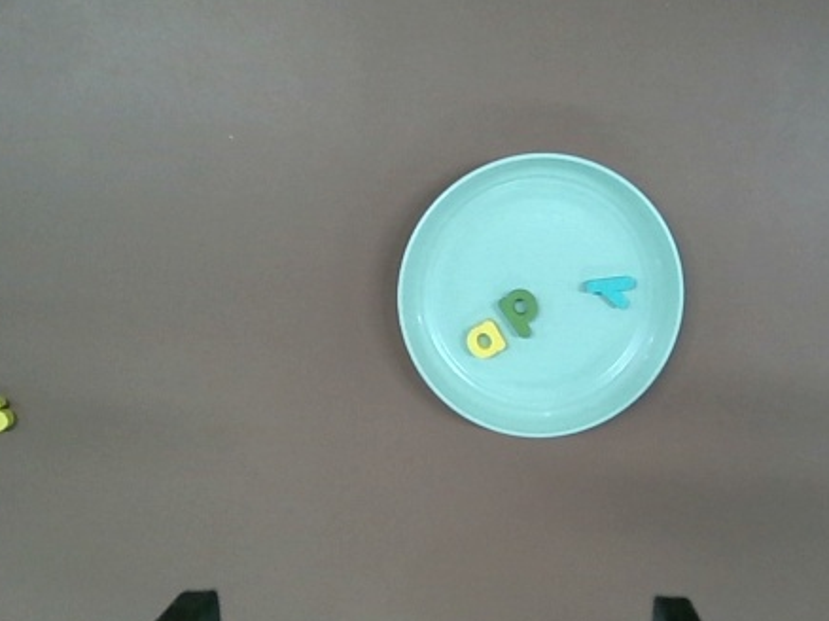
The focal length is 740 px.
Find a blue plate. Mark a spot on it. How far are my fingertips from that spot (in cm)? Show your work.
Where the fingertips would meet: pixel (442, 612), depth: about 16.4 cm
Blue plate: pixel (544, 277), depth: about 52.4 cm
Ahead = object depth - fingertip depth = 52.4 - 16.4 = 36.0 cm
Right of the fingertips: about 4.9 cm
Down from the fingertips: about -10.8 cm
Total distance = sqrt(ahead^2 + right^2 + down^2) = sqrt(36.0^2 + 4.9^2 + (-10.8)^2) = 37.9 cm
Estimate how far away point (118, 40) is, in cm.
48.7
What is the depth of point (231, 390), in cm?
54.1
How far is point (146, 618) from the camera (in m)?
0.577
